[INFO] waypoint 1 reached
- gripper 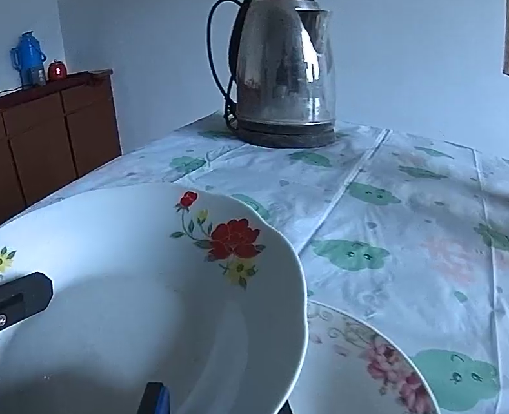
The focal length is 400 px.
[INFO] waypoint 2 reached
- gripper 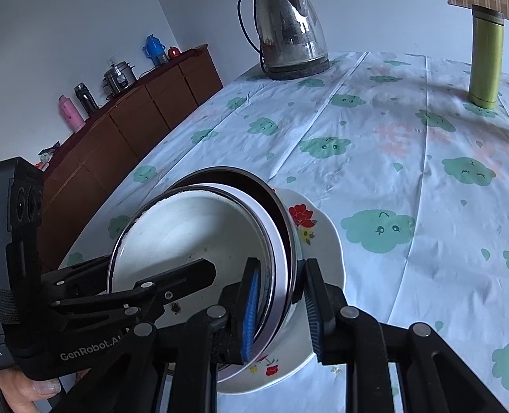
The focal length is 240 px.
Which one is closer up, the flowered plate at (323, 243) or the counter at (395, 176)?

The flowered plate

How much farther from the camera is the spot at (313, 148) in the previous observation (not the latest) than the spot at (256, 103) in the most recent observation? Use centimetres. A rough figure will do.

13 cm

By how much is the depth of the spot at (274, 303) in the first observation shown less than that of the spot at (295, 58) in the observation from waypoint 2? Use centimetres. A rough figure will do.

33 cm

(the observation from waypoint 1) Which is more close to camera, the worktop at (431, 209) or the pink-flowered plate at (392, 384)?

The pink-flowered plate

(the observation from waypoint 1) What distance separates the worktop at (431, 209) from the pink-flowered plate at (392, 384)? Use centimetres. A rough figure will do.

29 cm

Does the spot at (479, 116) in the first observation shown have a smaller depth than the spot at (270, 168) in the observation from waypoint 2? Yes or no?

No

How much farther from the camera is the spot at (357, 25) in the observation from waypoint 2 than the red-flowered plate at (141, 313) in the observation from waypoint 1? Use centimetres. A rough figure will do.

104 cm

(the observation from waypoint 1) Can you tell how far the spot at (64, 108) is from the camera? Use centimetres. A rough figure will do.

203 cm

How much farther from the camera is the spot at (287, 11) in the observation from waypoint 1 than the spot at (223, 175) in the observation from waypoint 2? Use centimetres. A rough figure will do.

38 cm

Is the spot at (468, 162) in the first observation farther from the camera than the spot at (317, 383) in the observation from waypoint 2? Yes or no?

Yes

